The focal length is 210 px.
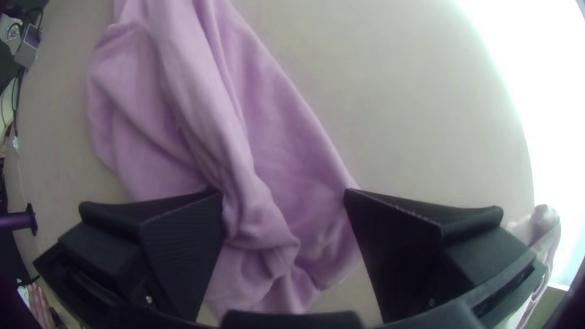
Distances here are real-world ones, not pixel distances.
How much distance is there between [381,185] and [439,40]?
0.163 meters

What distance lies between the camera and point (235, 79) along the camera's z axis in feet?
0.388

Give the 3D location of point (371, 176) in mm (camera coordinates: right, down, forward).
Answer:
(55, 26, 140)

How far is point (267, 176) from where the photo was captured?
116mm

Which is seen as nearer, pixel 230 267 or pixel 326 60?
pixel 230 267

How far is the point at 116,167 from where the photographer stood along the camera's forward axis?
0.106 metres

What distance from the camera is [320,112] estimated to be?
0.142 meters

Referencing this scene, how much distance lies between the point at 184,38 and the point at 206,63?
0.024 m

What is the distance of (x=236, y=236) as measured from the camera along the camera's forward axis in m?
0.104

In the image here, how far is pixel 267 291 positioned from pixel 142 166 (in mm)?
113

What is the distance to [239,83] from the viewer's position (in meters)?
0.119

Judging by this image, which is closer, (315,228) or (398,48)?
(315,228)

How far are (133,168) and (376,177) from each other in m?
0.167

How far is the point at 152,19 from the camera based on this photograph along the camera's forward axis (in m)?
0.107

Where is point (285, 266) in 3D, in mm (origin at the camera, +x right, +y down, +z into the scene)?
(-5, 77, 110)

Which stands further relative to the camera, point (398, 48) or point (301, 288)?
point (398, 48)

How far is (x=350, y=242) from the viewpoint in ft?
0.386
